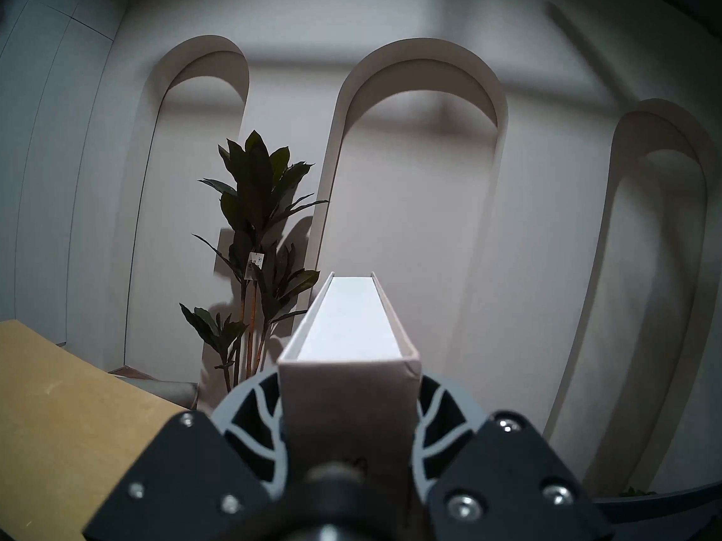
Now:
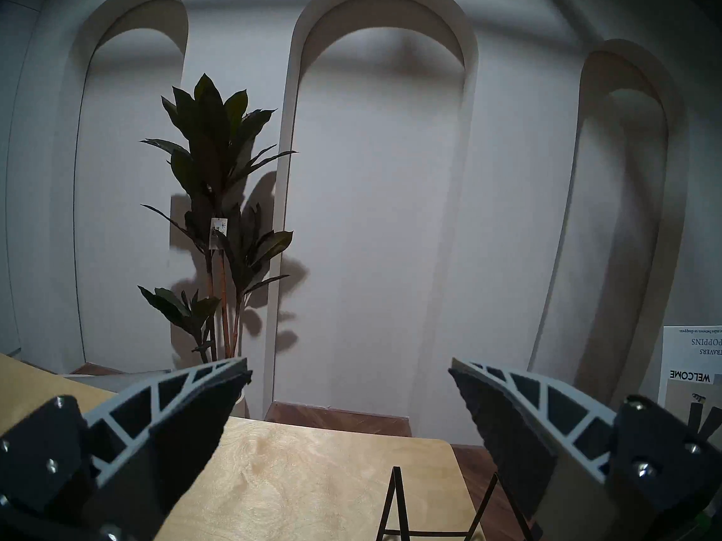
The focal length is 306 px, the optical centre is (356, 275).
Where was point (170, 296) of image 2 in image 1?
[206, 316]
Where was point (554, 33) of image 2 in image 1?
[588, 95]
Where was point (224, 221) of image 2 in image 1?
[261, 256]
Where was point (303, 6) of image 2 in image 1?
[349, 69]
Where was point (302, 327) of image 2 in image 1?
hidden
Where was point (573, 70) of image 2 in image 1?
[605, 131]
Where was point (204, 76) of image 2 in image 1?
[254, 132]
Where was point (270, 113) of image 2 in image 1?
[308, 166]
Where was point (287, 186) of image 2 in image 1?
[322, 230]
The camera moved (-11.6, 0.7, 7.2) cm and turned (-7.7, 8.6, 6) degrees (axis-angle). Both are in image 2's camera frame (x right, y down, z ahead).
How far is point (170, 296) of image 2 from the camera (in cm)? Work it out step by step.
In image 1: (206, 316)
Lens distortion: too large to triangulate
Estimated depth: about 128.0 cm
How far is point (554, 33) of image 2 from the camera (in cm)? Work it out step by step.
In image 1: (588, 95)
Lens distortion: too large to triangulate
Estimated depth: about 114.2 cm
